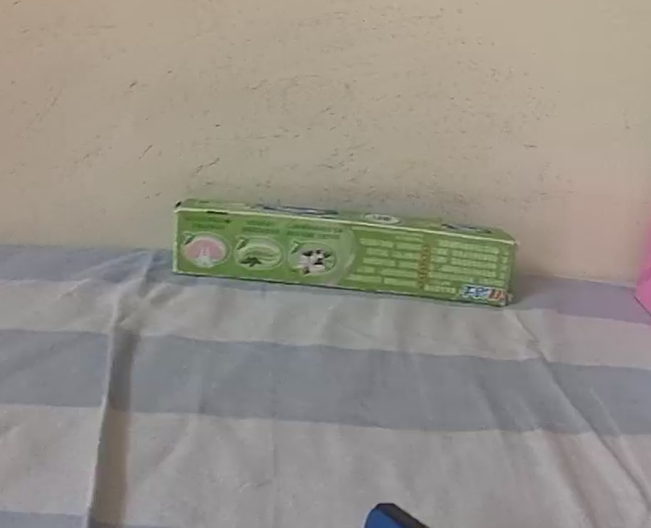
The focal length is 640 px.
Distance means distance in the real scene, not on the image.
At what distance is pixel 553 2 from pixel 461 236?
6.09 inches

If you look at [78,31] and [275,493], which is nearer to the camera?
[275,493]

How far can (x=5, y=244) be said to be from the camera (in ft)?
1.158

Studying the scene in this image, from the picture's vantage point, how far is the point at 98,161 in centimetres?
34.9

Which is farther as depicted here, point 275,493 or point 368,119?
point 368,119

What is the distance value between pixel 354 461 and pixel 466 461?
0.043 meters

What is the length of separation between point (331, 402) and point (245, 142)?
0.566 feet

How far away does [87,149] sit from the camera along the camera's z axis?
1.131 feet

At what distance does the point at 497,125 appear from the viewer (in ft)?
1.207

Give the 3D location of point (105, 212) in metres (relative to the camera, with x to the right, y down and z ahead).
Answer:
(-0.128, -0.032, 0.361)

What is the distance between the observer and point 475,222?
0.394 metres

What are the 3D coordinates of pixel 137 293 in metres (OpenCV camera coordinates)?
(-0.093, 0.014, 0.308)

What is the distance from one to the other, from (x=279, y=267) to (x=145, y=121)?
0.364ft

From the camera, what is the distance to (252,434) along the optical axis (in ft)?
0.720

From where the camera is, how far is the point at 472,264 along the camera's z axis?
34.4 cm

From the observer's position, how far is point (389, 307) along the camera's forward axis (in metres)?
0.325

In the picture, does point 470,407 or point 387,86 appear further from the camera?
point 387,86

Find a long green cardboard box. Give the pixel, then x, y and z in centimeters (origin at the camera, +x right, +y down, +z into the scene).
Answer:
(343,264), at (1.0, 0.0, 34.0)
